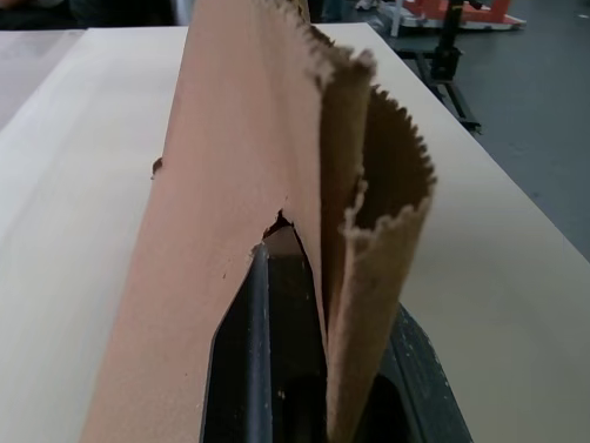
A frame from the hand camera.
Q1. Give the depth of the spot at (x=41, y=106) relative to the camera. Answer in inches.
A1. 15.3in, roughly.

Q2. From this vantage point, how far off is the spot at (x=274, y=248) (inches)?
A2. About 3.0in from the camera.

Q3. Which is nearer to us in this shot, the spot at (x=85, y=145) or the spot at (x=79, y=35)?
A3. The spot at (x=85, y=145), by the look of it.

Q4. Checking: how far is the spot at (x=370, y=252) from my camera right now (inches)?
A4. I'd estimate 2.4in.

